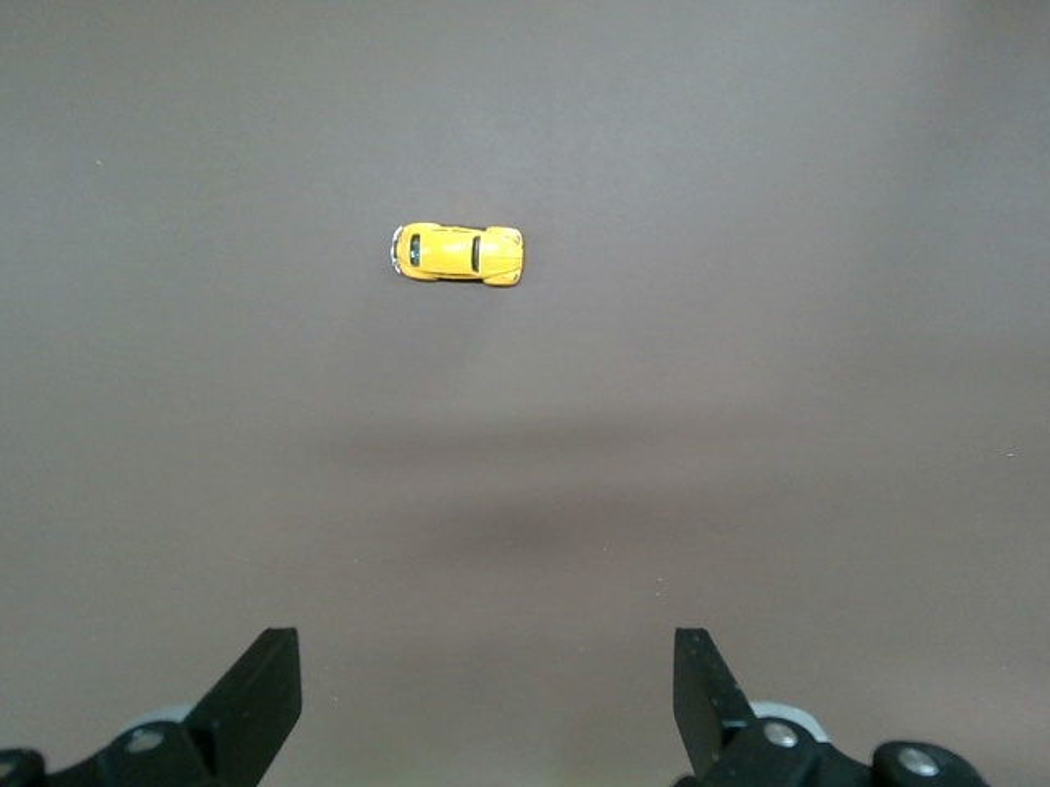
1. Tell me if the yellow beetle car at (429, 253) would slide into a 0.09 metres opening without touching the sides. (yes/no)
yes
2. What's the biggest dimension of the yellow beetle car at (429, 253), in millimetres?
about 111 millimetres
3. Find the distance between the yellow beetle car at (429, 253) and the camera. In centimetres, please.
about 52 centimetres
